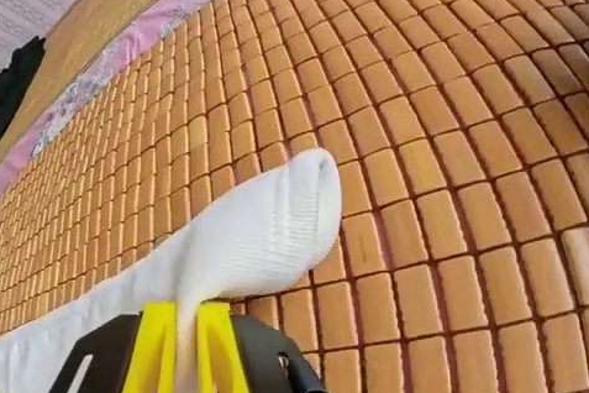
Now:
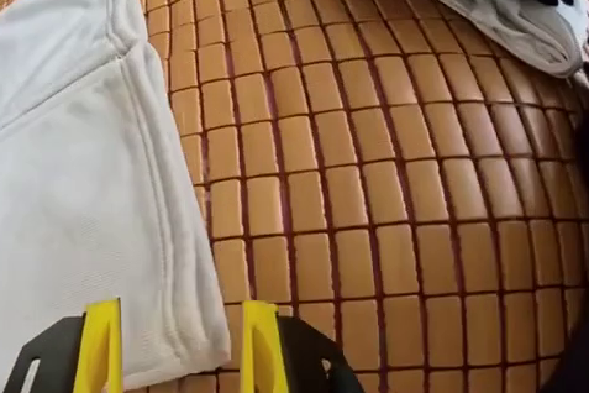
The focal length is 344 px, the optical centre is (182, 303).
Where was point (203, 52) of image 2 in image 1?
out of view
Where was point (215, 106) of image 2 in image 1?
out of view
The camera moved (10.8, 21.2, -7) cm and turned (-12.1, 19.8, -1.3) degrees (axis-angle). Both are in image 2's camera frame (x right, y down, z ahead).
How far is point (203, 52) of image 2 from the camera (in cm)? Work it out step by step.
Same point in image 1: out of view, so can't triangulate
Depth: about 21.9 cm
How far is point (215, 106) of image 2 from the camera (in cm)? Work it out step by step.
Same point in image 1: out of view, so can't triangulate
Depth: about 21.2 cm
